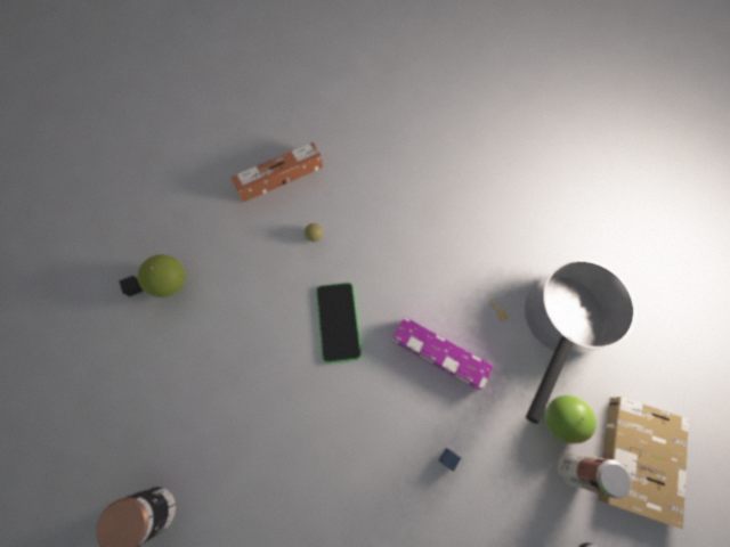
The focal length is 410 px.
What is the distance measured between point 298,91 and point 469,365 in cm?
75.4

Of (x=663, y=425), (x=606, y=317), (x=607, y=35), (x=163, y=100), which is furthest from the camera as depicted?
(x=607, y=35)

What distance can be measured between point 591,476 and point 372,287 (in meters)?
0.49

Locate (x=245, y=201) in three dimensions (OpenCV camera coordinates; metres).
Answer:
(-0.261, -0.159, 0.903)

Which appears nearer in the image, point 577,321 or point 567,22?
point 577,321

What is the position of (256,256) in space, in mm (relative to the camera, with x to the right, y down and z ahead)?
(-228, -35, 863)

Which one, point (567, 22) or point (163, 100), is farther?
point (567, 22)

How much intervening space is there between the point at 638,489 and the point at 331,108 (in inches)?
39.12

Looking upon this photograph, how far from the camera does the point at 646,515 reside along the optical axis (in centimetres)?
70.1

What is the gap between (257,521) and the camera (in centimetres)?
70.5

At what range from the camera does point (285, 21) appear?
1.08 m

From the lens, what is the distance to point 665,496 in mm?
712

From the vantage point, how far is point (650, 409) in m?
0.76

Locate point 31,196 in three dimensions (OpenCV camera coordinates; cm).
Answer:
(-72.1, -16.6, 88.9)

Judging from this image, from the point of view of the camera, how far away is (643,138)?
39.51 inches

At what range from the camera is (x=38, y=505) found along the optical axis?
70.0cm

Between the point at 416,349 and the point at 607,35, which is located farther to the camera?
the point at 607,35

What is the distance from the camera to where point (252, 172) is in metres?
0.88

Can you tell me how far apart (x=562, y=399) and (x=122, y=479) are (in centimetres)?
78.8

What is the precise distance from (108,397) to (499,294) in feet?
2.56

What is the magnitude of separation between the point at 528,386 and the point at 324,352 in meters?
0.40

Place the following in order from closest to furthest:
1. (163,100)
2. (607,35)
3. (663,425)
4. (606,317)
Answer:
(663,425) < (606,317) < (163,100) < (607,35)

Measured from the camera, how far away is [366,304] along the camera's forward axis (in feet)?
2.75
